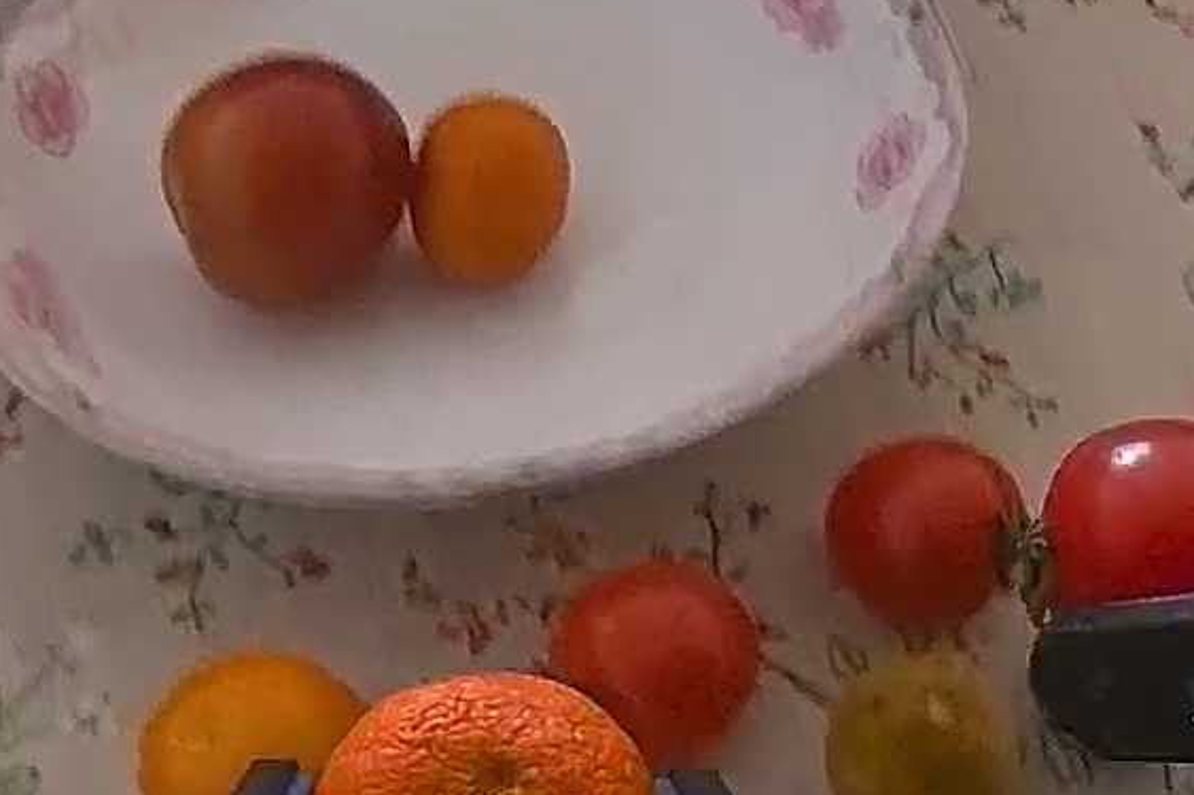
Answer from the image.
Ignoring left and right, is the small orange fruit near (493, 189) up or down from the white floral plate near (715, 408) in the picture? up
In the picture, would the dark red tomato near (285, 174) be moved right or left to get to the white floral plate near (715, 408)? right
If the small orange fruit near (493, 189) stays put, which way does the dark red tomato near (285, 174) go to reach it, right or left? right
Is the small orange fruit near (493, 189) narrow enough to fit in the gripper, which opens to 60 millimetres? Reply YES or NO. YES
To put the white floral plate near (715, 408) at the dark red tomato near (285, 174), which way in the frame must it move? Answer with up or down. up
